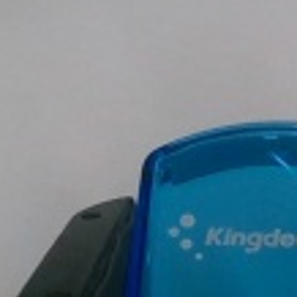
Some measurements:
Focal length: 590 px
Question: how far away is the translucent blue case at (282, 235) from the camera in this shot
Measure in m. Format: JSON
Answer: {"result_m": 0.086}

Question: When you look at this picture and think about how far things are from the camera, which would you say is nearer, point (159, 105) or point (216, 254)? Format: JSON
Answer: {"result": "point (216, 254)"}

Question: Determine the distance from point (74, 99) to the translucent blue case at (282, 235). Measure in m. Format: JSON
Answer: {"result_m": 0.107}

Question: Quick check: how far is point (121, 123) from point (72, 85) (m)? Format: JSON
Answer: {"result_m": 0.020}

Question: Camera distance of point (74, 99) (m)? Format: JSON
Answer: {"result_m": 0.181}

